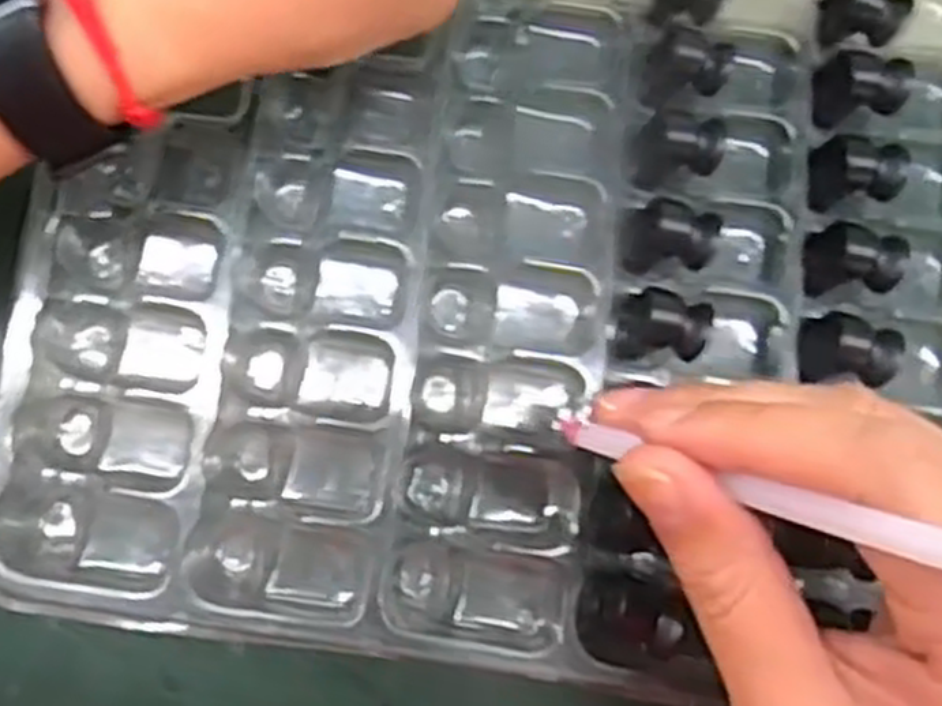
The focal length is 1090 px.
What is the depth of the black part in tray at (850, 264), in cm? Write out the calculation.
Edges: (802, 259), (909, 259)
Actual span ≈ 2.8 cm
Span in pixels = 909 - 802 = 107 px
Distance = focal length × actual span / span in pixels = 1090 × 2.8 / 107 = 28.5 cm
